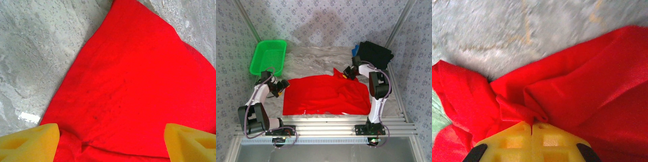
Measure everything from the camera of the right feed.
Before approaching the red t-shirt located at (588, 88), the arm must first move 2.8 centimetres right and 3.5 centimetres up.
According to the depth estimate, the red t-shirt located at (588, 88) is 7.2 centimetres from the camera.
